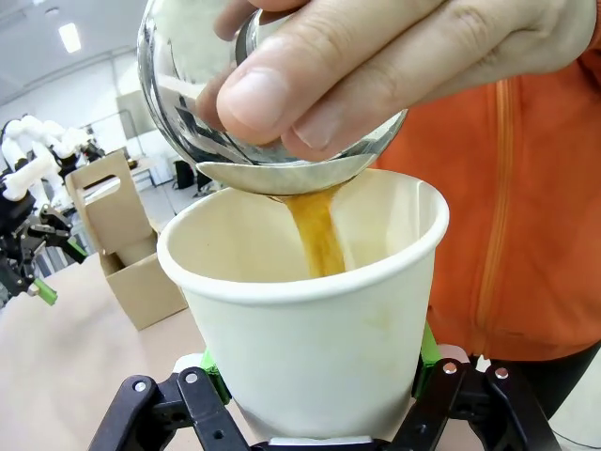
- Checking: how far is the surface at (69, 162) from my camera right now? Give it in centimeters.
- 170.8 cm
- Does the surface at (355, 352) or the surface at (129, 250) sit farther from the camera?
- The surface at (129, 250)
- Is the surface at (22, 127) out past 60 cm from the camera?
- Yep
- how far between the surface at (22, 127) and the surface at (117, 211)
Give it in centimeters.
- 173.1 cm
